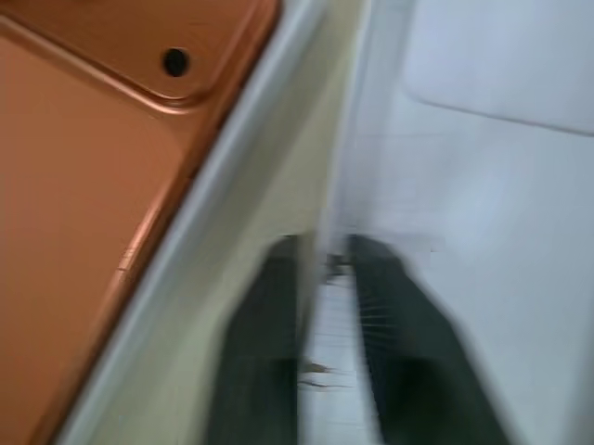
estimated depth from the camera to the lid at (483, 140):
10.2 centimeters.
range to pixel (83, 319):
9.1 centimeters.
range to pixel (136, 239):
9.2 centimeters.
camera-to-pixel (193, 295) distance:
10.1 centimeters.
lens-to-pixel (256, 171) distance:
10.2 centimeters.
